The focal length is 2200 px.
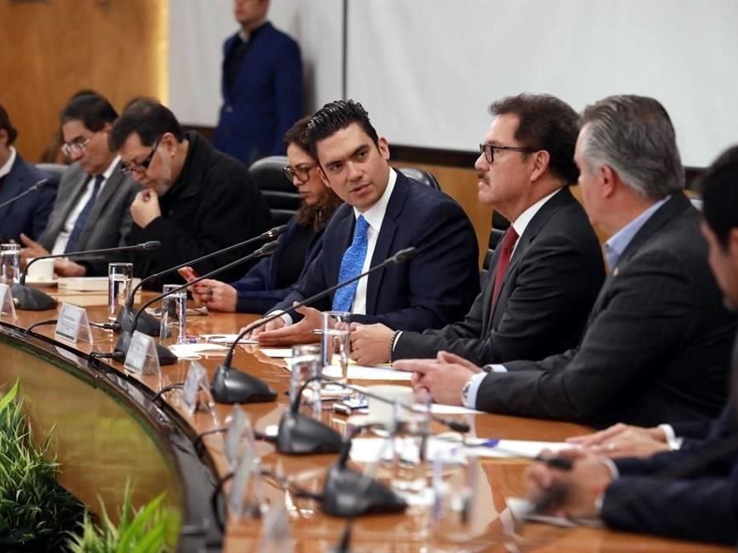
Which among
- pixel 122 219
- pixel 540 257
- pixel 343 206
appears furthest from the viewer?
pixel 122 219

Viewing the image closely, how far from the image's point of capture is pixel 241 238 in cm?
769

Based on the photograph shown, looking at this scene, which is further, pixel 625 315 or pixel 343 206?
pixel 343 206

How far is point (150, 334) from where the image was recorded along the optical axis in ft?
18.5

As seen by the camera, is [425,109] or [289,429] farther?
[425,109]

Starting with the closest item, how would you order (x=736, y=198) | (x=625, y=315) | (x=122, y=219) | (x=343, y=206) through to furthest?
(x=736, y=198), (x=625, y=315), (x=343, y=206), (x=122, y=219)

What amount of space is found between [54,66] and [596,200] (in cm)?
1048

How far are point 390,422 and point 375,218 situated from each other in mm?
2793

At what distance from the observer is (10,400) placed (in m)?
5.77

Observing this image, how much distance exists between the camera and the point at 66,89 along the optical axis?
14.2 metres

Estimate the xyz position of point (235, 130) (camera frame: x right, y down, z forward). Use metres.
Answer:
(-0.66, -0.73, 10.96)

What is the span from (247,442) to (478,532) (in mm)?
380

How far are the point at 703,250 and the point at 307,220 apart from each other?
3318 mm

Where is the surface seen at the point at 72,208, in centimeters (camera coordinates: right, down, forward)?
(-126, -29, 931)

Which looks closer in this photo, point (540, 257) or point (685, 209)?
point (685, 209)

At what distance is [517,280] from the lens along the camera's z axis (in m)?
4.92

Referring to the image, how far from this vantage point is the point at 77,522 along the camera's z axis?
206 inches

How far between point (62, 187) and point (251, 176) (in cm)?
177

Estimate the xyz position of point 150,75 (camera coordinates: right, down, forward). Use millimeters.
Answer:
(-1384, -1277, 13982)

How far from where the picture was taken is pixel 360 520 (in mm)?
2954

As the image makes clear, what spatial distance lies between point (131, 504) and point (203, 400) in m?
0.34

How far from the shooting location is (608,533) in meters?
2.94

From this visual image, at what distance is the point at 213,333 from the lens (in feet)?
19.2
